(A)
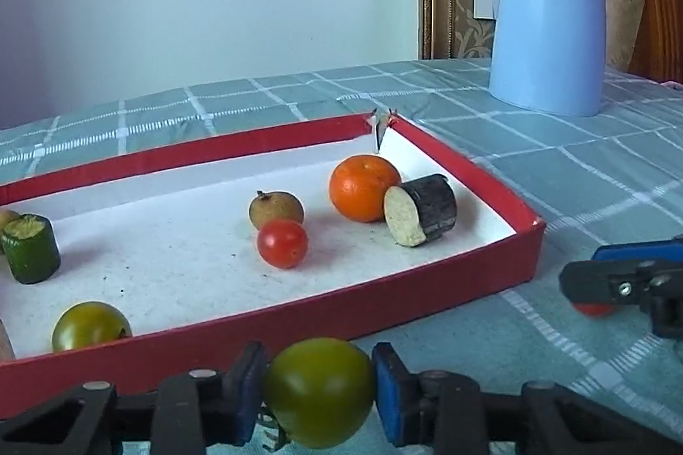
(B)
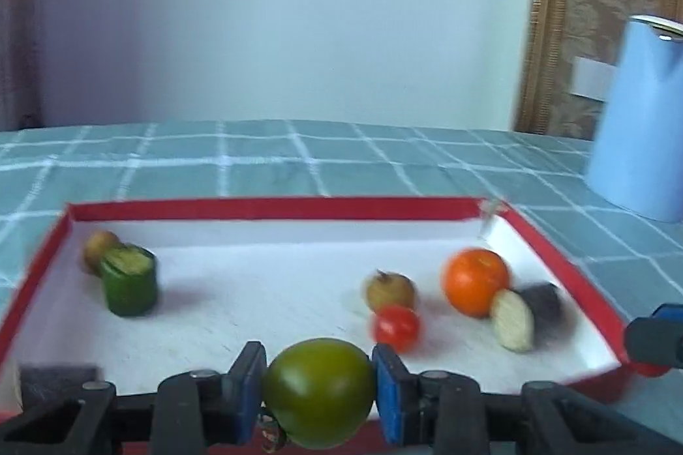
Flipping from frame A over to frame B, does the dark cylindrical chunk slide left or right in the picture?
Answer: Right.
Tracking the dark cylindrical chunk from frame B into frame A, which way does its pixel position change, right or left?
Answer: Left.
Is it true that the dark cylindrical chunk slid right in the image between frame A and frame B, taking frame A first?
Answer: Yes.
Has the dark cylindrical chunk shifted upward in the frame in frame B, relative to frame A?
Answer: No.
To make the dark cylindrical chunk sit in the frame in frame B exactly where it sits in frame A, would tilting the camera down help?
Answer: Yes.
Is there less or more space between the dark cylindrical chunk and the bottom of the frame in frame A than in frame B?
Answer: More.
